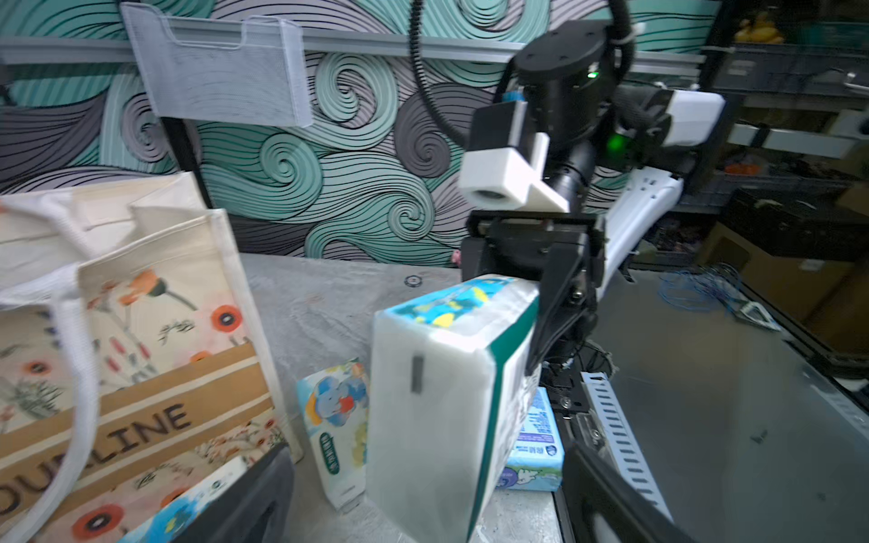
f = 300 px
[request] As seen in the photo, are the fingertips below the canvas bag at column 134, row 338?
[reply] Yes.
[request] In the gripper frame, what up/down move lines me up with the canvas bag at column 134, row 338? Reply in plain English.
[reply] The up/down move of the end effector in its own frame that lines it up with the canvas bag at column 134, row 338 is 2.3 inches down.
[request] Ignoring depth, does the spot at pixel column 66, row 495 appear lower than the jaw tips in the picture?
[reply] Yes.
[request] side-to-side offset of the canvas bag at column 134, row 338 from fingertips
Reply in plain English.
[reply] The TCP must translate sideways to align with the canvas bag at column 134, row 338, by 9.1 inches left.
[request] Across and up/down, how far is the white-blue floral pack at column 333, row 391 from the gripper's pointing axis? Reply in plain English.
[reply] The sideways and vertical offset from the gripper's axis to the white-blue floral pack at column 333, row 391 is 4.7 inches left and 8.1 inches down.
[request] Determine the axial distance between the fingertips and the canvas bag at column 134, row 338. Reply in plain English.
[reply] To be level with the canvas bag at column 134, row 338, the gripper must still advance 5.1 inches.
